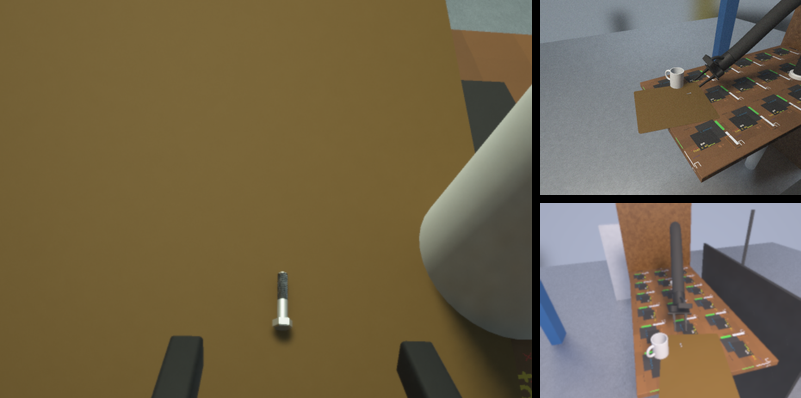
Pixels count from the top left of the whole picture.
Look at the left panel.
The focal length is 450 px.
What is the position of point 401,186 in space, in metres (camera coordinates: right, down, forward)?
(0.063, -0.006, 0.210)

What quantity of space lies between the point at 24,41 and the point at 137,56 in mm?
55

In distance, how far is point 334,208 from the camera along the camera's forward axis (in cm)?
19.8

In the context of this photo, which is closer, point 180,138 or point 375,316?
point 375,316

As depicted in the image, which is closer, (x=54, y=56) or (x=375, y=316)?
(x=375, y=316)

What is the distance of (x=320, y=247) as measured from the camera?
0.609ft

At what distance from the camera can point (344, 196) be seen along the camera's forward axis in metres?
0.20

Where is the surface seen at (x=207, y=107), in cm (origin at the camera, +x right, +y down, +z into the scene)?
(-2.8, -4.4, 22.0)

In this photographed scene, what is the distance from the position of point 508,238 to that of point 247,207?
0.321ft

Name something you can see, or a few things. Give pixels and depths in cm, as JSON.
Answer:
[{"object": "bolt", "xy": [282, 305], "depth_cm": 16.4}]

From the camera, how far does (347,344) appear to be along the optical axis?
0.541ft

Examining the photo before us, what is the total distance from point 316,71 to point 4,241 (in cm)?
17.0

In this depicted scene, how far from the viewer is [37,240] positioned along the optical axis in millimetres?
170

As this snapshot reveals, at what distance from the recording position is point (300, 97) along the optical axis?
23.4cm

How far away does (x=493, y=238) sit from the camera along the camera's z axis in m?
0.15

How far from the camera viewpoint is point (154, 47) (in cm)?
23.9

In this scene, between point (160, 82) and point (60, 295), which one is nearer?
point (60, 295)

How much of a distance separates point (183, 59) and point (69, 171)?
87mm
